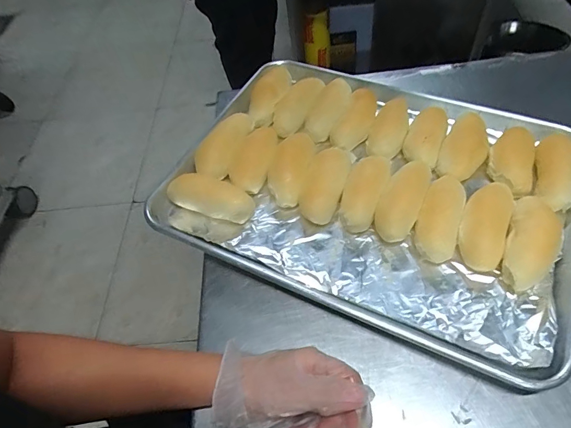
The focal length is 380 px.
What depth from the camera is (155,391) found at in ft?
1.069

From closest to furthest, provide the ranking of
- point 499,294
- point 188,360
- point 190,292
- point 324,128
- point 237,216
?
point 188,360
point 499,294
point 237,216
point 324,128
point 190,292

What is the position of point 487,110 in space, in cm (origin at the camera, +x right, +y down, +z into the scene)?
(26.5, -13.6, 48.7)

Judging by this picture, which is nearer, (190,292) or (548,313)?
(548,313)

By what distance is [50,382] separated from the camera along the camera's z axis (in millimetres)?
315

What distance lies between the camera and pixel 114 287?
1.569 m

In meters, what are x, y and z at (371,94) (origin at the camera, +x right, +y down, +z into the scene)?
(0.118, -0.163, 0.517)

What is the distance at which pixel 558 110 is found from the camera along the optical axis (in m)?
0.503

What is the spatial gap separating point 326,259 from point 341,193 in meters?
0.077

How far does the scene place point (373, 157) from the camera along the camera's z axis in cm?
45.0

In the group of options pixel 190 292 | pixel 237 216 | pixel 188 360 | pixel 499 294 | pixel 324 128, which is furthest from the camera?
pixel 190 292

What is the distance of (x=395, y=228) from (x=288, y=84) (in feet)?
0.951

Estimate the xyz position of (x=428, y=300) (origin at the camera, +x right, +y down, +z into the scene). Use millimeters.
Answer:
(140, 85, 369)

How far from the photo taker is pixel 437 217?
0.399 m

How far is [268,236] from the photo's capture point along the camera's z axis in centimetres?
43.8

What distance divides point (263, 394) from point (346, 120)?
0.334 m

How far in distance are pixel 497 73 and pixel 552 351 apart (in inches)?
16.08

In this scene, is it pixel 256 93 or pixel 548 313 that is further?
pixel 256 93

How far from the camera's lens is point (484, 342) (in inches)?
13.19

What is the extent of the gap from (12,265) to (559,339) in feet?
6.100

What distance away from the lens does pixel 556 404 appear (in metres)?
0.314
